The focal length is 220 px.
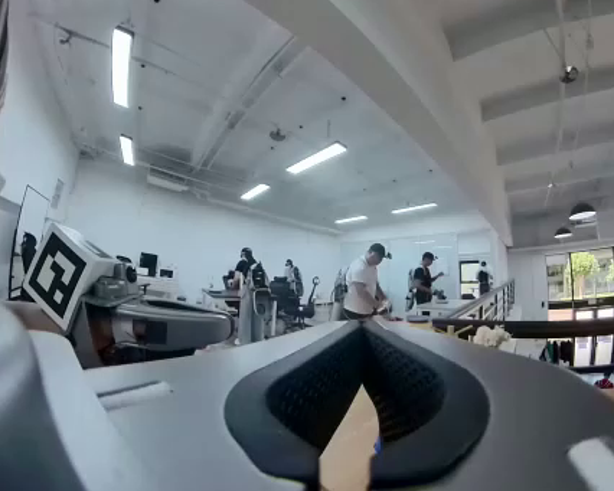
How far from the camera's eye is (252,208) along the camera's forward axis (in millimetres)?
6230

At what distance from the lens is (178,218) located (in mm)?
5351

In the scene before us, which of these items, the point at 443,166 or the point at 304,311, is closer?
the point at 443,166

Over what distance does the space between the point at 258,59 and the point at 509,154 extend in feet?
15.62

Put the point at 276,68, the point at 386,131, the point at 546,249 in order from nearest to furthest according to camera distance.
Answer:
the point at 276,68 < the point at 386,131 < the point at 546,249

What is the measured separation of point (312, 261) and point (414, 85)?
6.16m

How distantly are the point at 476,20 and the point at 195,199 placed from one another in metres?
6.50

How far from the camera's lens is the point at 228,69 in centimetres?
225.6

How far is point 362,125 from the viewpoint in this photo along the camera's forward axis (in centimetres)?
326.9

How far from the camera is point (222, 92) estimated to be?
2.69 metres

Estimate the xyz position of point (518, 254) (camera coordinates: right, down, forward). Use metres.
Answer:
(6.211, 0.515, 4.651)

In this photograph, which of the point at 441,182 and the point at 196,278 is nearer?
the point at 441,182

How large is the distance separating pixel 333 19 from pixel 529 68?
3.07 meters

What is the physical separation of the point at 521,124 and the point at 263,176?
6063 mm

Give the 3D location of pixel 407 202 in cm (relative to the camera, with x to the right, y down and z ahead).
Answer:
(284.5, -120.8, 569.3)

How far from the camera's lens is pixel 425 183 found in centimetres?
502.0

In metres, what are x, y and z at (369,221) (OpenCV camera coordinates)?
(1.822, -0.700, 6.185)

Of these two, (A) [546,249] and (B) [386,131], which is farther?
(A) [546,249]

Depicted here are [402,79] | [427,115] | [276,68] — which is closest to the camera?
[402,79]

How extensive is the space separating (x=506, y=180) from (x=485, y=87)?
3268 millimetres

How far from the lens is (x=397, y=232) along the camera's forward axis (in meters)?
5.81

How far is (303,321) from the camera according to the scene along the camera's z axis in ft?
15.57

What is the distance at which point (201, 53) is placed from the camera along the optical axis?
79.42 inches
